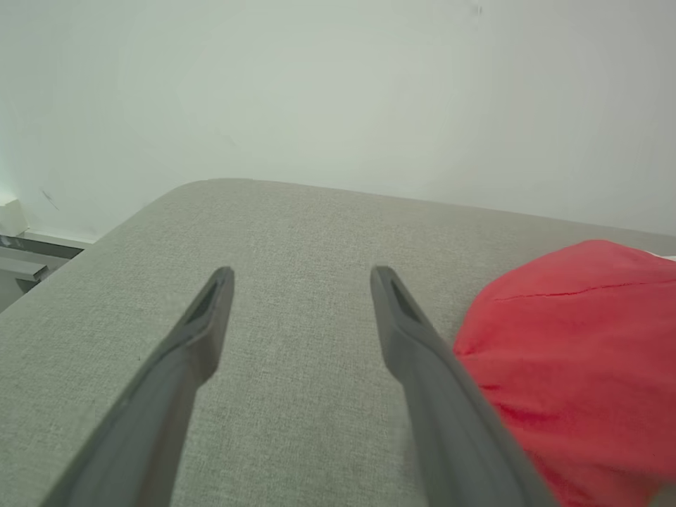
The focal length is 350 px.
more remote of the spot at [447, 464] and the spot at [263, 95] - the spot at [263, 95]
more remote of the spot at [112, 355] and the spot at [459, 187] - the spot at [459, 187]
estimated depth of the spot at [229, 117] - 0.620m
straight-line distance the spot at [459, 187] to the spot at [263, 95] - 0.388m
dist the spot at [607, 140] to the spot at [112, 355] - 0.744m
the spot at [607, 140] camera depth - 0.590m
